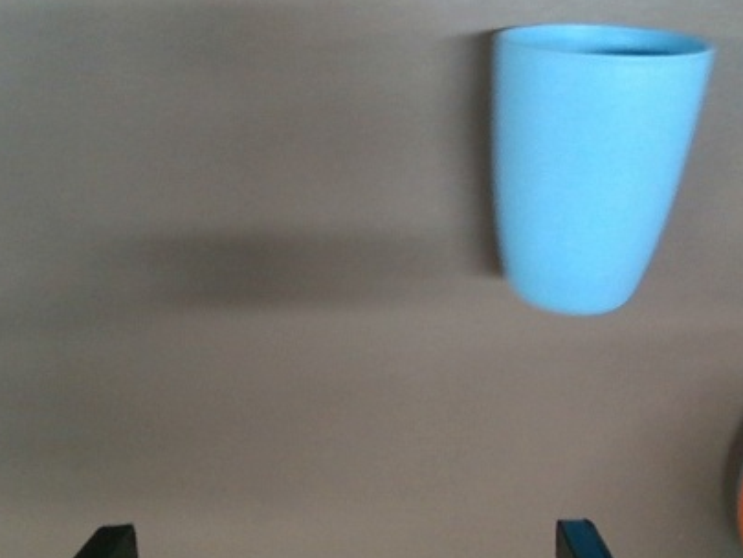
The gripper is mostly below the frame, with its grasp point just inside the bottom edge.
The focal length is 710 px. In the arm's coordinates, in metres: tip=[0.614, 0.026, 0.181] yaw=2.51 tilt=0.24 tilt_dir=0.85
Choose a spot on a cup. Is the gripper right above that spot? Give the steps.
Cup: at (597, 101)
Where the gripper would land: (376, 268)
Offset right in the picture ≈ 0.079 m
Offset up in the picture ≈ 0.084 m
Picture right, in the arm's axes = (cos(yaw), sin(yaw)) = (cos(2.51), sin(2.51)) = (-0.807, 0.590)
Picture up, in the arm's axes = (-sin(yaw), cos(yaw)) = (-0.590, -0.807)
Move = offset right · picture right + offset up · picture up = 0.079 · (-0.807, 0.590) + 0.084 · (-0.590, -0.807) = (-0.113, -0.021) m
New position = tip + move = (0.614, 0.026) + (-0.113, -0.021) = (0.501, 0.005) m
Length of the move = √((-0.113)² + (-0.021)²) = 0.115 m
Lined up (within 0.02 m)? 0.115 ≥ 0.02, so no
